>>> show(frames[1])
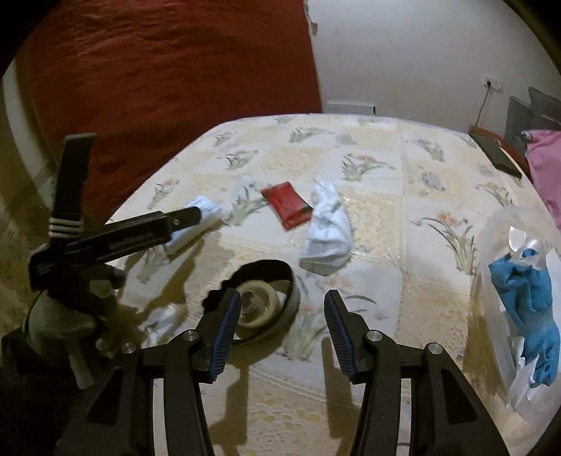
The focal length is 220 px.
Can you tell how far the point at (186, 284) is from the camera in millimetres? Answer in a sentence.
The scene depth at the point at (186, 284) is 191 mm.

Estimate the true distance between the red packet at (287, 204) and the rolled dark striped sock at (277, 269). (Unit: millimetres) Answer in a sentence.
From the red packet at (287, 204) to the rolled dark striped sock at (277, 269) it is 89 mm.

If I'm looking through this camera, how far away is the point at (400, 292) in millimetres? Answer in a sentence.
From the viewpoint of this photo, the point at (400, 292) is 146 mm away.

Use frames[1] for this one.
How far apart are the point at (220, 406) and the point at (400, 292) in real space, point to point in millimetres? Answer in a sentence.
The point at (220, 406) and the point at (400, 292) are 158 mm apart.

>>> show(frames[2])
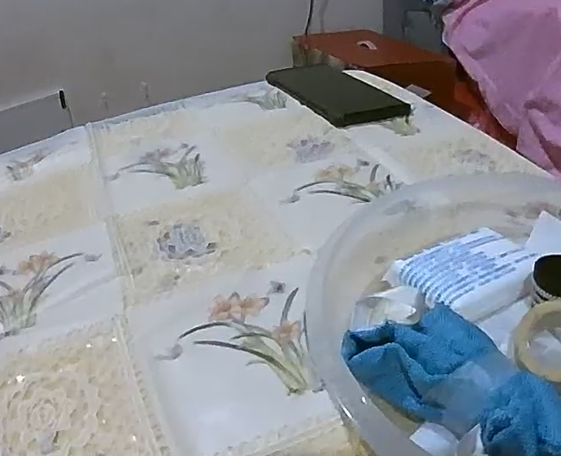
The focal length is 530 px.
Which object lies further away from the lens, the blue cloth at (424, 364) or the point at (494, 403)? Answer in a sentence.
In this photo, of the blue cloth at (424, 364) and the point at (494, 403), the more distant one is the blue cloth at (424, 364).

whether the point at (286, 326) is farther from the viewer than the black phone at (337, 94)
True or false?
False

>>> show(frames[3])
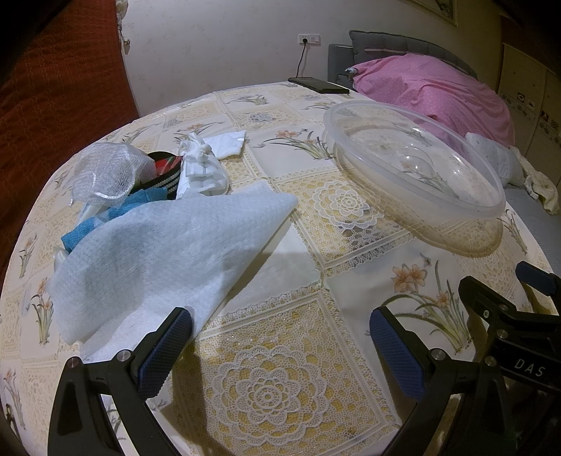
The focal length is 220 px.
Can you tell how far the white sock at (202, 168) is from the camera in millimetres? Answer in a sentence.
The range from the camera to the white sock at (202, 168) is 155 mm.

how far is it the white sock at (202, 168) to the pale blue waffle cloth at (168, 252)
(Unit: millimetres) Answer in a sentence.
distance from the white sock at (202, 168) to the pale blue waffle cloth at (168, 252) is roughly 78 mm

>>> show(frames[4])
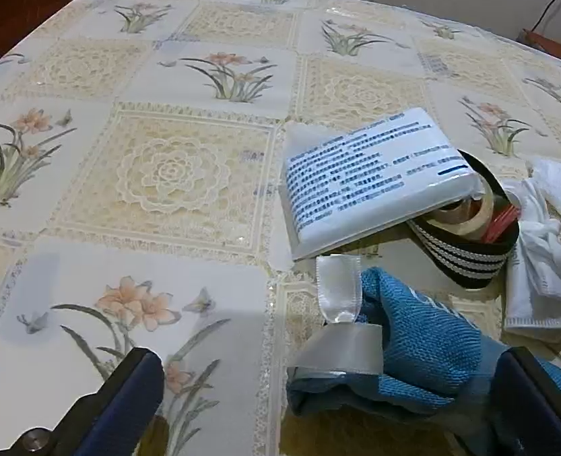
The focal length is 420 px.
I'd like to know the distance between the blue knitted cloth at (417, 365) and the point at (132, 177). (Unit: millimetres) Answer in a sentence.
The point at (132, 177) lies at a distance from the blue knitted cloth at (417, 365) of about 158 mm.

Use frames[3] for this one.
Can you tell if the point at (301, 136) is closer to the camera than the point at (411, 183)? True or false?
False

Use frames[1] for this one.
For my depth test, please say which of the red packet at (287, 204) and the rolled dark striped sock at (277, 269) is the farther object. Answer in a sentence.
In terms of distance to the camera, between the red packet at (287, 204) and the rolled dark striped sock at (277, 269) the larger belongs to the red packet.

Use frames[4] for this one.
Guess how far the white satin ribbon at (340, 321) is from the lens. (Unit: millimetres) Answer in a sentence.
The image puts the white satin ribbon at (340, 321) at a depth of 122 mm.

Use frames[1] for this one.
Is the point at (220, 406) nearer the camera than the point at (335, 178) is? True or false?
True

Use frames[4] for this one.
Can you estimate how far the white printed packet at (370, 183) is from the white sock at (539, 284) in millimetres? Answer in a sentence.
From the white sock at (539, 284) to the white printed packet at (370, 183) it is 87 mm.

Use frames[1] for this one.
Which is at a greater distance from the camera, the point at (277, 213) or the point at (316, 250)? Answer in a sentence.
Given the point at (277, 213) and the point at (316, 250), the farther one from the lens is the point at (277, 213).

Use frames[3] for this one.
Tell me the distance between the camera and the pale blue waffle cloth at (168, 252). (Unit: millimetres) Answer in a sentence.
From where the picture was taken, the pale blue waffle cloth at (168, 252) is about 111 mm away.

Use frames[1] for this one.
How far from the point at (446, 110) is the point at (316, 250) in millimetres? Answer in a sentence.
The point at (446, 110) lies at a distance from the point at (316, 250) of about 1711 mm.

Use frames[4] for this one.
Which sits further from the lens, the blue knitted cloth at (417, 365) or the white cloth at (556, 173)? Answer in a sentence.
Of the white cloth at (556, 173) and the blue knitted cloth at (417, 365), the camera is farther from the white cloth.

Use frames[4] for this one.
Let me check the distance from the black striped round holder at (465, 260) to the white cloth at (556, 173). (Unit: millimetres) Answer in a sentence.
The segment joining the black striped round holder at (465, 260) and the white cloth at (556, 173) has a length of 140 mm.

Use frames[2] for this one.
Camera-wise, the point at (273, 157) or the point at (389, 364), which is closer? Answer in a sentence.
Comparing the point at (273, 157) with the point at (389, 364), the nearer to the camera is the point at (389, 364).

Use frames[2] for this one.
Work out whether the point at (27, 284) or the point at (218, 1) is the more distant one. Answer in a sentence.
Depth comparison of the point at (27, 284) and the point at (218, 1): the farther is the point at (218, 1).

